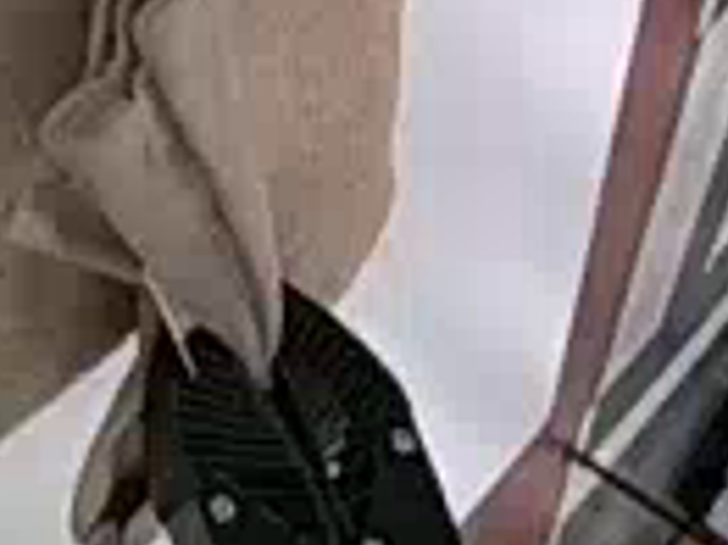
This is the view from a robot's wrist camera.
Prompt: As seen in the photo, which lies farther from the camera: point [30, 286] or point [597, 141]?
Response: Point [597, 141]

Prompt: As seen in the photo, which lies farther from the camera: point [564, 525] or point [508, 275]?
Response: Point [564, 525]

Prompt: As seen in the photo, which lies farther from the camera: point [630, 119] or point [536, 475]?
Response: Point [536, 475]

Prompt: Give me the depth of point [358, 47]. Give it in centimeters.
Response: 34.0cm

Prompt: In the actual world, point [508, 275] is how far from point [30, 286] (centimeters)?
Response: 43.6cm

